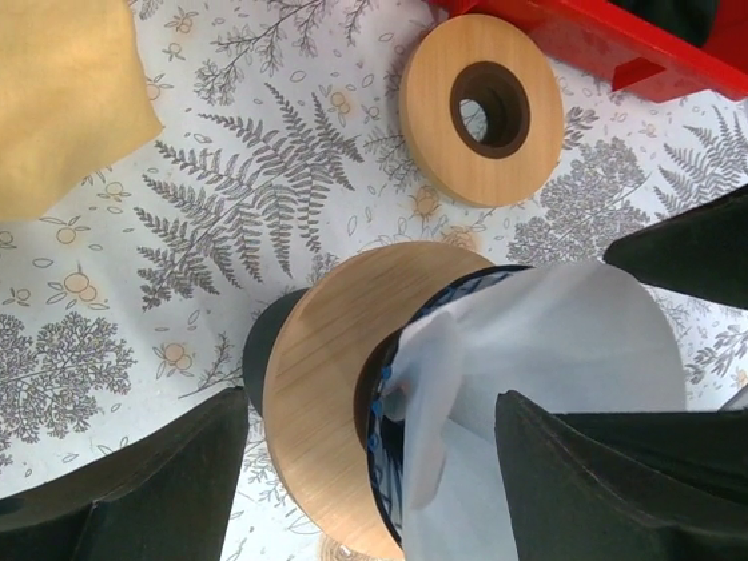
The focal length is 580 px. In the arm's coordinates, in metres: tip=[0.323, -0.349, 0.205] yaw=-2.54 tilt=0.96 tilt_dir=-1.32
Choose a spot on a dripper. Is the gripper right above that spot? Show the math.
Dripper: pixel (326, 389)
Where the gripper would land: (372, 399)
Offset right in the image: about 0.007 m, after correcting for the viewing angle (in raw pixels, the point is left of the landing spot)
Offset up in the image: about -0.002 m
Image right, in the arm's axes = (cos(yaw), sin(yaw)) = (cos(-2.54), sin(-2.54)) = (-0.824, -0.566)
Image up, in the arm's axes = (-sin(yaw), cos(yaw)) = (0.566, -0.824)
Move = offset right * image right + offset up * image up = 0.007 * (-0.824, -0.566) + (-0.002) * (0.566, -0.824) = (-0.007, -0.002) m
Goal = tip + move = (0.323, -0.349) + (-0.007, -0.002) = (0.316, -0.351) m
Length of the move = sqrt((-0.007)^2 + (-0.002)^2) = 0.007 m
Lined up (within 0.02 m)? 0.007 < 0.02, so yes
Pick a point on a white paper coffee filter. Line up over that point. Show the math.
White paper coffee filter: pixel (573, 334)
Where the gripper would land: (372, 399)
Offset right in the image: about 0.052 m
Offset up in the image: about 0.017 m
Image right, in the arm's axes = (cos(yaw), sin(yaw)) = (cos(-2.54), sin(-2.54)) = (-0.824, -0.566)
Image up, in the arm's axes = (-sin(yaw), cos(yaw)) = (0.566, -0.824)
Move = offset right * image right + offset up * image up = 0.052 * (-0.824, -0.566) + 0.017 * (0.566, -0.824) = (-0.033, -0.043) m
Goal = tip + move = (0.323, -0.349) + (-0.033, -0.043) = (0.290, -0.392) m
Length of the move = sqrt((-0.033)^2 + (-0.043)^2) = 0.054 m
Lined up before the move (within 0.02 m)? 0.054 >= 0.02, so no
